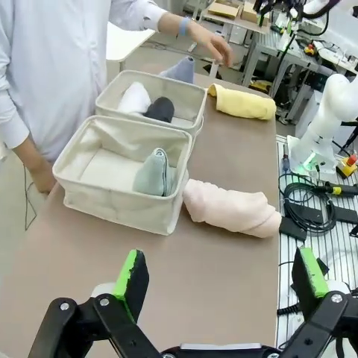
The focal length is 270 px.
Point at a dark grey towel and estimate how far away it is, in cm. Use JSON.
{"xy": [159, 110], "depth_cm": 77.3}
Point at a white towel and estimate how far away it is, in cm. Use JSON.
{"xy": [134, 99], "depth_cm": 77.3}
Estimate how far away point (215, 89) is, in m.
1.01
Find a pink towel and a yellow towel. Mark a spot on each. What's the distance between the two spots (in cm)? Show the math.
Pink towel: at (229, 211), depth ≈ 59.7 cm
Yellow towel: at (244, 103), depth ≈ 95.1 cm
Difference in the image plane ≈ 35.9 cm
Depth difference = 95.1 - 59.7 = 35.4 cm
Total distance = √(difference in the image plane² + depth difference²) = √(35.9² + 35.4²) = 50.4 cm
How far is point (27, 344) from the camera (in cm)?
36.5
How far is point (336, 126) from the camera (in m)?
0.96
